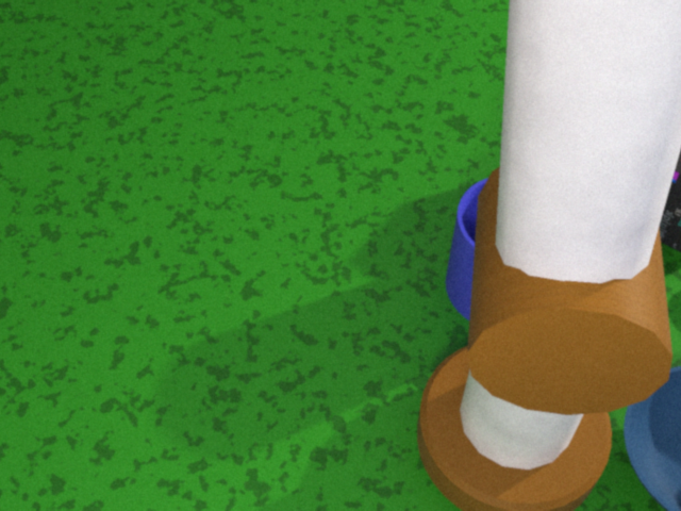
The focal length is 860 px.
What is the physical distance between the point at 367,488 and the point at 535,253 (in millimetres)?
254

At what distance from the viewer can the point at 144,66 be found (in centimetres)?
84.0

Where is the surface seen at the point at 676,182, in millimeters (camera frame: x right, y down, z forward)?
(259, -56, 659)

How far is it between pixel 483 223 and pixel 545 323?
0.272 feet

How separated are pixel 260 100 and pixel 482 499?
0.438 metres

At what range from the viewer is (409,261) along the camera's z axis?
2.279 ft

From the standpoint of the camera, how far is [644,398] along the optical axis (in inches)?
16.96

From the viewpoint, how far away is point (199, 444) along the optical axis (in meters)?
0.594

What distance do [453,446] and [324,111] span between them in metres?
0.369

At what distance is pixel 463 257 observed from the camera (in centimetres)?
61.9

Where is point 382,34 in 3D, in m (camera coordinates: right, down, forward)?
(0.043, -0.225, 0.875)

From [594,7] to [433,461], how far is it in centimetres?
35.0

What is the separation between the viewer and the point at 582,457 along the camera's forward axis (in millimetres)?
553

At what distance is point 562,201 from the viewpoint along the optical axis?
35.5cm

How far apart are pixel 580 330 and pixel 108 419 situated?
1.166 ft

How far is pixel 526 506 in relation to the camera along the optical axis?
1.751ft

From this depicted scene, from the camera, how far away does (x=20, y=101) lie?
0.807 meters

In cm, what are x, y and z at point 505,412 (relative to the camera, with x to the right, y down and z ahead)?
(9.7, 9.2, 50.2)
